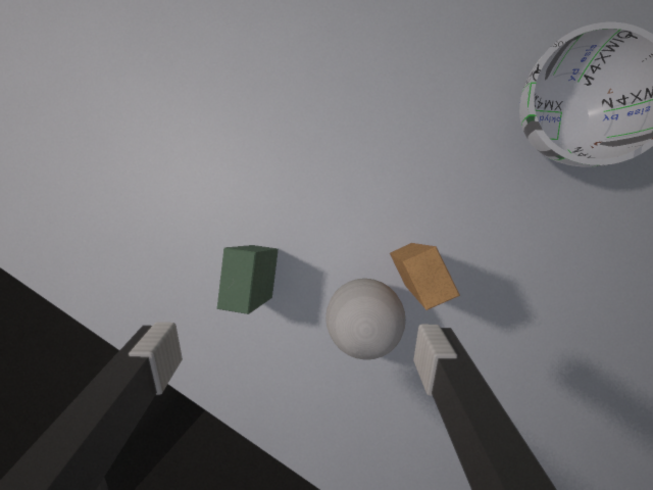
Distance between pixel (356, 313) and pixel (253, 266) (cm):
7
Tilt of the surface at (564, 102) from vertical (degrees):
90
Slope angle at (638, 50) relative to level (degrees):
80
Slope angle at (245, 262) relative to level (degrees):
0
